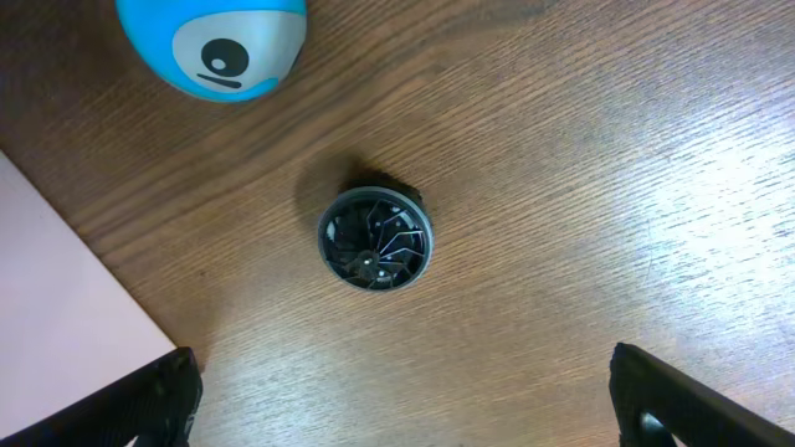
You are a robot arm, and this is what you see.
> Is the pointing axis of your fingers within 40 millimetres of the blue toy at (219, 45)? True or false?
false
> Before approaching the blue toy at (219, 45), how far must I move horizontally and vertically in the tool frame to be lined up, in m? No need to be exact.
left: 0.05 metres, then up: 0.07 metres
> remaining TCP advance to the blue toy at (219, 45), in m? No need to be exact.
0.06 metres
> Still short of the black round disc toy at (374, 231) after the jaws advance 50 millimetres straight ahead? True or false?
true
